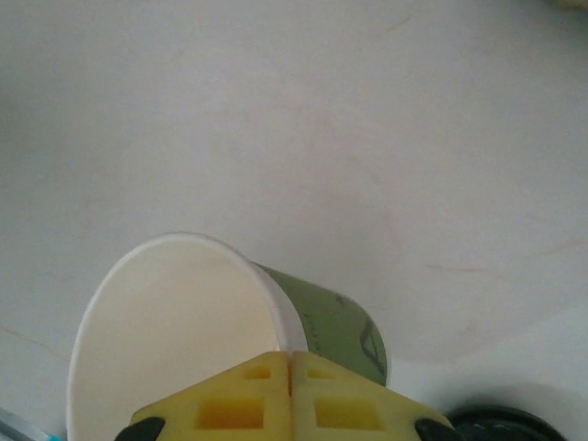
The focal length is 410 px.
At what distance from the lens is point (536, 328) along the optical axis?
9.38 inches

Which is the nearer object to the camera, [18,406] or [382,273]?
[382,273]

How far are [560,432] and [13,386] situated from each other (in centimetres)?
35.9

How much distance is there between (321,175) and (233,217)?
62mm

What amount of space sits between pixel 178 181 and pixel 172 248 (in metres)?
0.131

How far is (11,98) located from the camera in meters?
0.286

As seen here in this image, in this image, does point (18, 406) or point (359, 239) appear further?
point (18, 406)

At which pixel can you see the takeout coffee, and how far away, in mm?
(182,321), 168 mm

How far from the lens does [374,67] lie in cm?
25.3

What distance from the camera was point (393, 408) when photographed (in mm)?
67

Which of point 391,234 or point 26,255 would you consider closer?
point 391,234

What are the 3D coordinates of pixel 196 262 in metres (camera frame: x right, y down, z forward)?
(-0.038, 0.016, 0.157)

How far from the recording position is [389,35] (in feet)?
0.825

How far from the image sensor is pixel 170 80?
0.886 feet

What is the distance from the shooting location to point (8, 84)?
0.286 meters

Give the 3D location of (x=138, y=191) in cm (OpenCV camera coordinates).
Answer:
(-10.4, -1.9, 27.2)

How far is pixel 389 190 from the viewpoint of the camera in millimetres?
250

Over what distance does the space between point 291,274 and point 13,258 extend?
0.661 ft
